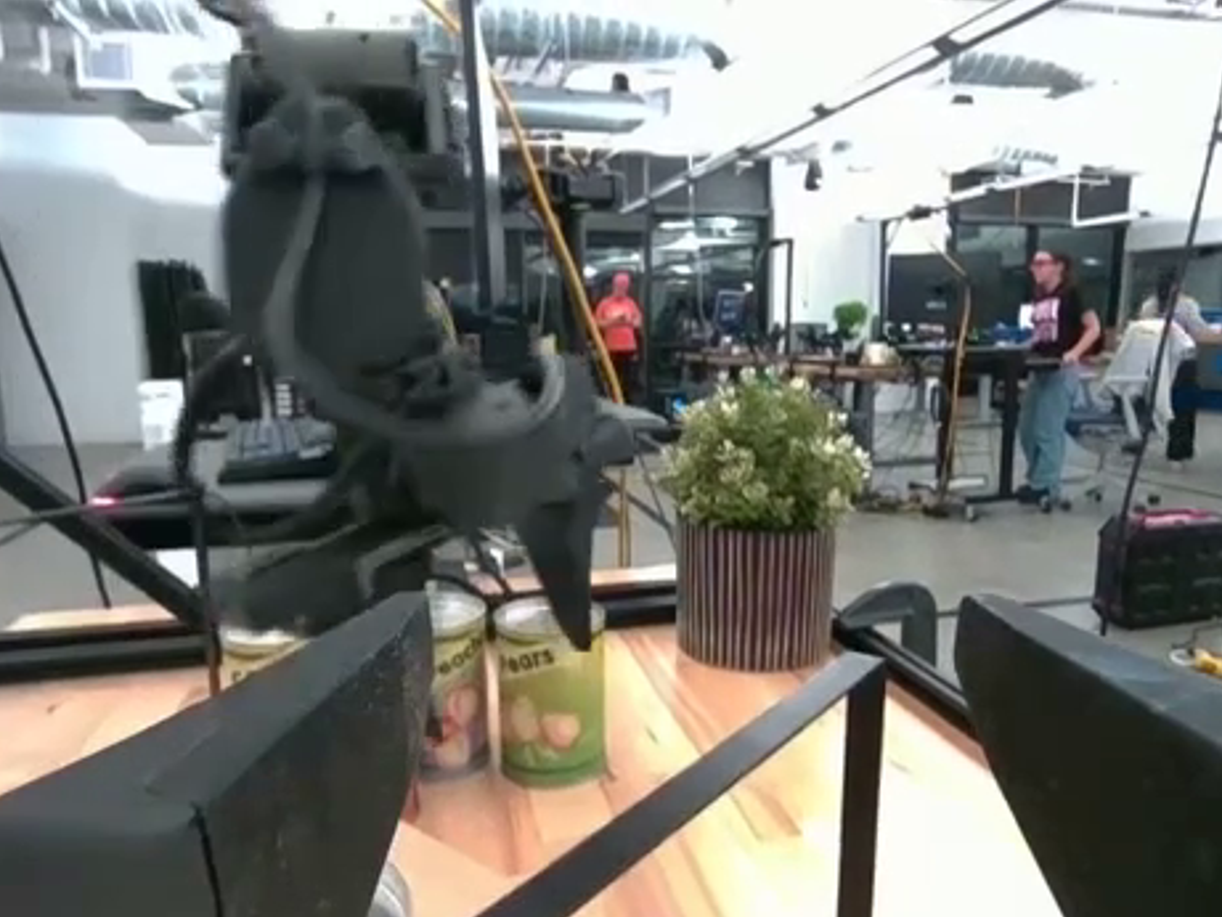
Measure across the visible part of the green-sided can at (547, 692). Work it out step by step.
Physical span ≈ 6.1 cm
Opposite edges: (498, 694), (602, 691)
Apparent span = √((602 - 498)² + (694 - 691)²) = 104 px
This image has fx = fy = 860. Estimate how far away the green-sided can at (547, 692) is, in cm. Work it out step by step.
Distance = focal length × physical span / apparent span = 860 × 6.1 / 104 = 50.4 cm
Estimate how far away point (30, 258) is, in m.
4.61
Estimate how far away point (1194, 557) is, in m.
2.95
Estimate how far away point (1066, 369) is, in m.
4.18
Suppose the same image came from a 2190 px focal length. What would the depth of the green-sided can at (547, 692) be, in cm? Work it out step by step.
Distance = focal length × physical span / apparent span = 2190 × 6.1 / 104 = 128.5 cm
